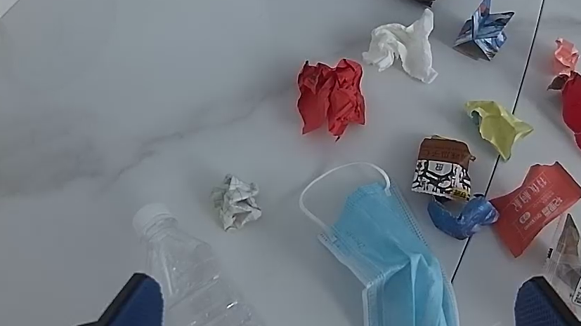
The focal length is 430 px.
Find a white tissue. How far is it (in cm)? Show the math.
Pixel: (405, 45)
Edge pixels: (369, 50), (429, 45)
Size in the image = sqrt((429 - 369)**2 + (50 - 45)**2) = 60 px
Real size ~ 5.8 cm
Depth = focal length * real size / size in the image = 430 * 5.8 / 60 = 41.6 cm
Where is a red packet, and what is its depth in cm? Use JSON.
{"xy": [534, 207], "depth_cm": 32.2}
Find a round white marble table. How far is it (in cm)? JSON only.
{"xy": [219, 45], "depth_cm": 43.0}
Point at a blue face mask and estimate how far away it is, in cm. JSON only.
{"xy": [400, 270], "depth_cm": 28.2}
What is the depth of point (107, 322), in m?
0.083
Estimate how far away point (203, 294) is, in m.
0.316
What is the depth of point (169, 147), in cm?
37.3
